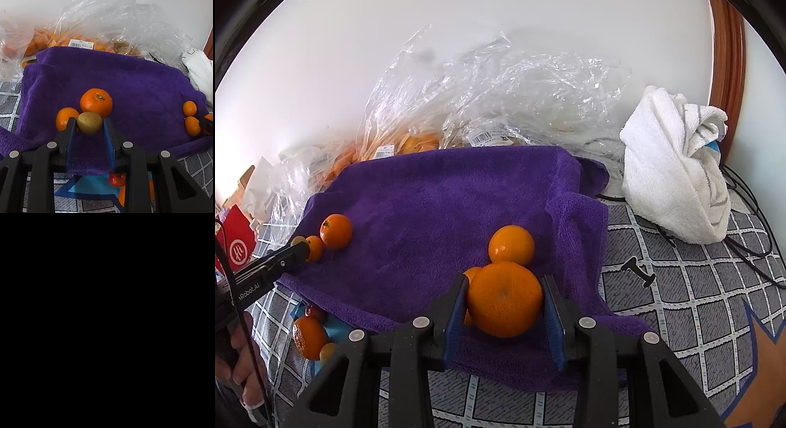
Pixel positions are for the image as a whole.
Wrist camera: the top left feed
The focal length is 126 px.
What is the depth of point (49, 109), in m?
0.150
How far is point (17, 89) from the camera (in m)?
0.179
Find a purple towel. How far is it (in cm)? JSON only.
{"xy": [132, 86], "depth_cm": 23.8}
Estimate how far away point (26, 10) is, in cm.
28.3
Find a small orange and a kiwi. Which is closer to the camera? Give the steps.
Small orange: pixel (63, 118), depth: about 13.5 cm
Kiwi: pixel (88, 122), depth: about 11.2 cm
Comparison: 11.2 < 13.5
Closer: kiwi
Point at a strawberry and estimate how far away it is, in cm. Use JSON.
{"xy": [116, 179], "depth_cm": 10.5}
